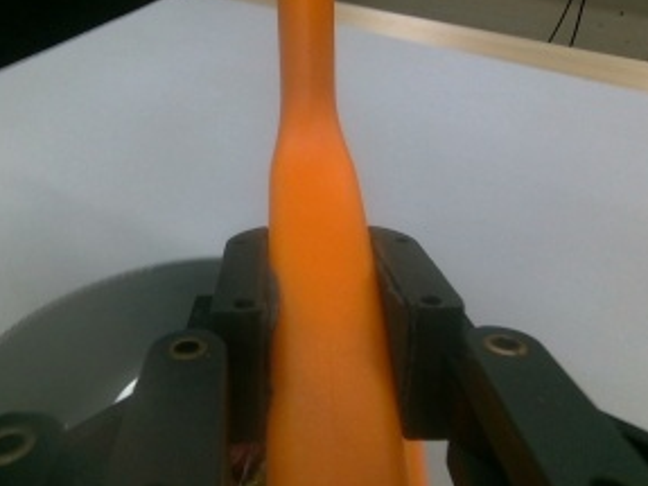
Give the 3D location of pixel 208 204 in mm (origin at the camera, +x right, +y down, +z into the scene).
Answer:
(-62, -21, 258)

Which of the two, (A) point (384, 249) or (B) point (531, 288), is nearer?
(A) point (384, 249)

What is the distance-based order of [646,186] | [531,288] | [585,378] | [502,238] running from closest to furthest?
1. [585,378]
2. [531,288]
3. [502,238]
4. [646,186]

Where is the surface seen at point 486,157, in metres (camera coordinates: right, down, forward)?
(0.091, -0.049, 0.288)

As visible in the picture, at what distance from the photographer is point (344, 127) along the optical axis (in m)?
0.311

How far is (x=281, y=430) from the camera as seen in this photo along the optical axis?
0.252ft

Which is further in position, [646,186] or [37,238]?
[646,186]

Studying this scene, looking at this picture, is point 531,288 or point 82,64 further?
point 82,64

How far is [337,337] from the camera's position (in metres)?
0.086

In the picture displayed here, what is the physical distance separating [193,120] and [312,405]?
10.91 inches

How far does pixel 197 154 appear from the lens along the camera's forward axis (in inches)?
11.46

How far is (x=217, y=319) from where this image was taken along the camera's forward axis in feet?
0.249

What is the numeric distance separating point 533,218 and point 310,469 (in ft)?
0.695

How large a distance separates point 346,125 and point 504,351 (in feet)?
0.846

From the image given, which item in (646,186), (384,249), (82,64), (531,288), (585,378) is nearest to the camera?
(384,249)

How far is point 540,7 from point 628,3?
0.595 feet

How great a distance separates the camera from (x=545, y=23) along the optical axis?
1.274m

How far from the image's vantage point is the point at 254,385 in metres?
0.078

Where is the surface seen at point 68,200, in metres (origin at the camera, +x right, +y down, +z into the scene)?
(-0.142, -0.024, 0.261)

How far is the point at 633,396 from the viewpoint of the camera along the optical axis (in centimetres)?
18.4

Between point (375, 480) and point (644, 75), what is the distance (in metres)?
0.434

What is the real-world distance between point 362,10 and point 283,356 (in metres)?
0.490

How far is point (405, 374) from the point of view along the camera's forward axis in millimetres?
81
